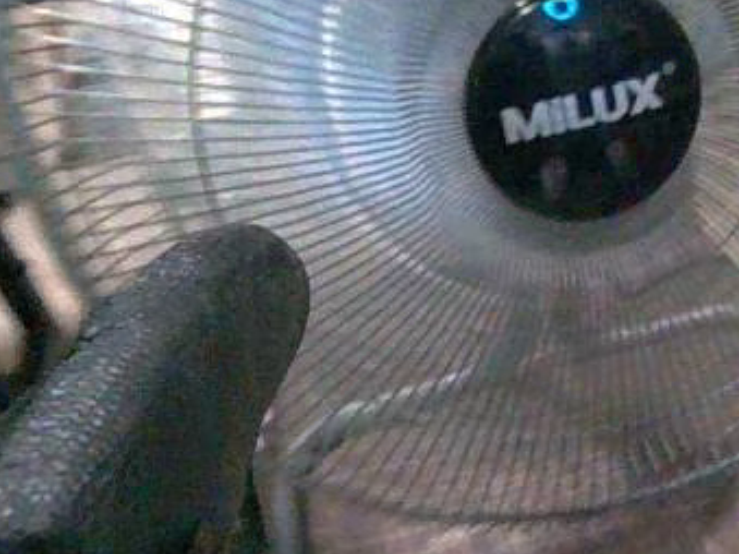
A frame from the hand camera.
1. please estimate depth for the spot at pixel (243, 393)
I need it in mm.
about 86 mm
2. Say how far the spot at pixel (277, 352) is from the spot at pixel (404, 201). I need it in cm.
about 21.1 cm
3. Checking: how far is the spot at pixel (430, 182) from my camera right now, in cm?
about 29.9 cm
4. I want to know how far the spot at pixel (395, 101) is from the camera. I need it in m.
about 0.290 m
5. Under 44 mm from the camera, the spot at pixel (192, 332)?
nope
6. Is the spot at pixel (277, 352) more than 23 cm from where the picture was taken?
nope
